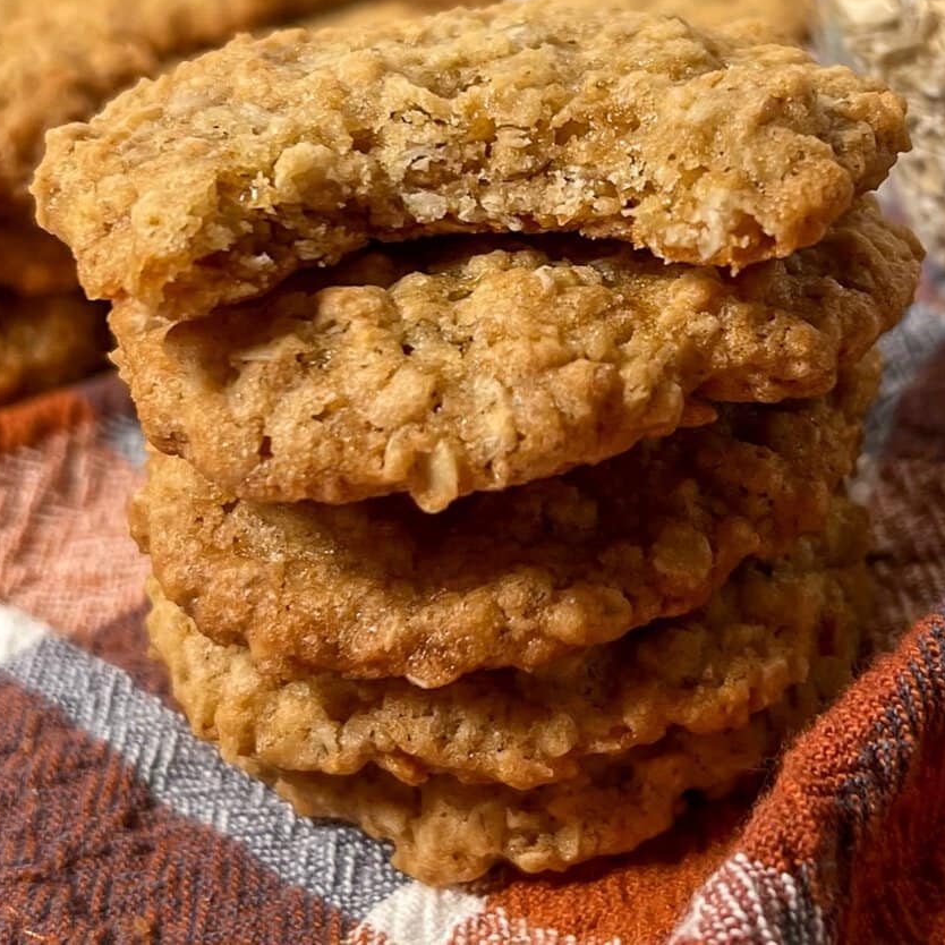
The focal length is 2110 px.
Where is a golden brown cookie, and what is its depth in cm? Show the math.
Pixel: (459, 147)
Opposite edges: (36, 192), (902, 116)
Size in the image = √((902 - 36)² + (192 - 116)²) = 869 px
Real size ≈ 7.8 cm
Depth = focal length · real size / size in the image = 2110 · 7.8 / 869 = 18.9 cm
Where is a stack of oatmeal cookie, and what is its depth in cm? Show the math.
Pixel: (497, 407)
Opposite edges: (441, 15), (561, 868)
Size in the image = √((561 - 441)² + (868 - 15)²) = 861 px
Real size ≈ 7.8 cm
Depth = focal length · real size / size in the image = 2110 · 7.8 / 861 = 19.1 cm
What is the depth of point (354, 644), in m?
0.188
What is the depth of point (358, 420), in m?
0.178
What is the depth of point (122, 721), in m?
0.221
